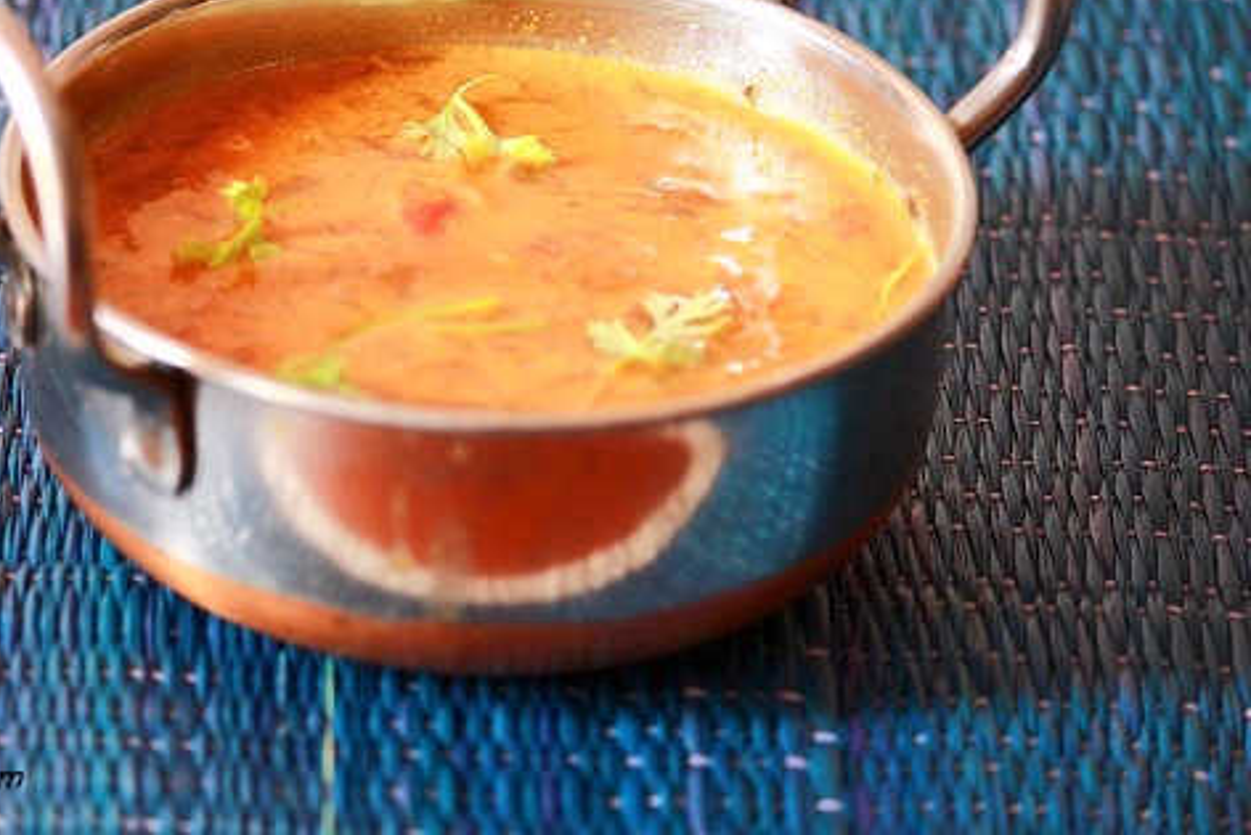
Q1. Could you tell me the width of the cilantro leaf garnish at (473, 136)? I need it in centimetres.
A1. approximately 1.5 cm

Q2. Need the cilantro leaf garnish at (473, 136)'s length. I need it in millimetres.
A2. approximately 24 mm

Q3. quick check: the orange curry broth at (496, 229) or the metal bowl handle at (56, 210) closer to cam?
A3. the metal bowl handle

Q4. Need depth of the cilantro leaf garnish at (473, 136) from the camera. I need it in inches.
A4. approximately 21.0 in

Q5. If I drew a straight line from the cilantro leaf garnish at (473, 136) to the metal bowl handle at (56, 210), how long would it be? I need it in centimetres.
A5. approximately 11.0 cm

